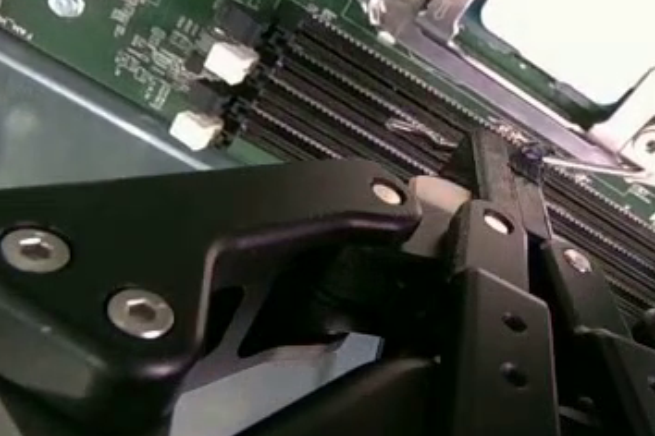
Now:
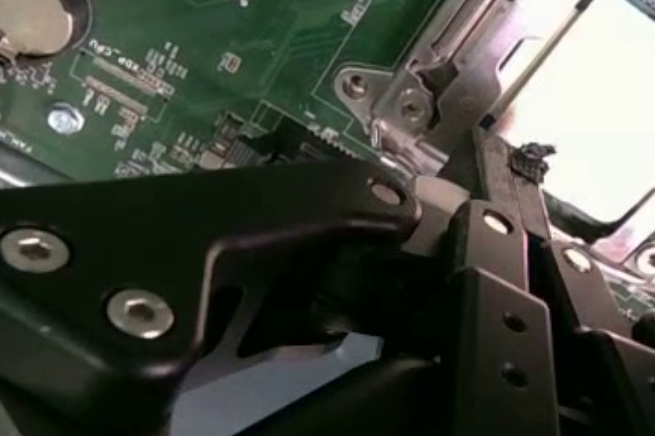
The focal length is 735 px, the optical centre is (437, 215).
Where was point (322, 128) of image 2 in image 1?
[321, 10]
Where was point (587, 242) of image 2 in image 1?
[584, 127]
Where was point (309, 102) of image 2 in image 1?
out of view
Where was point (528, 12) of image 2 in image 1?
out of view
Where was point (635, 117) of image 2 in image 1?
out of view
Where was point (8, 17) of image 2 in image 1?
out of view
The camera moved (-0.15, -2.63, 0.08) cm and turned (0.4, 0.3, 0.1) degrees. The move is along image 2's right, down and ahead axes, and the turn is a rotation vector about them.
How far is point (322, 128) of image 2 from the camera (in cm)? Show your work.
In image 1: (321, 10)
Lens distortion: small
With the camera's turn undone = (321, 10) rotated by (-0.4, -0.3, -0.1) degrees = (317, 16)
Shift in y = 16 - 128 = -112 px
Pixels from centre = 16 - 215 = -199 px
Depth = (focal length * move down - pixels from centre * move ahead) / shift = (735 * (-2.63) - (-199) * 0.08) / (-112) = (-1933.05 - (-15.92)) / (-112) = -1917.13 / (-112) = 17.1 cm
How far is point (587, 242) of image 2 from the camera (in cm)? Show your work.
In image 1: (584, 127)
Lens distortion: small
With the camera's turn undone = (584, 127) rotated by (-0.4, -0.3, -0.1) degrees = (580, 132)
Shift in y = 132 - 242 = -110 px
Pixels from centre = 132 - 215 = -83 px
Depth = (focal length * move down - pixels from centre * move ahead) / shift = (735 * (-2.63) - (-83) * 0.08) / (-110) = (-1933.05 - (-6.64)) / (-110) = -1926.41 / (-110) = 17.5 cm
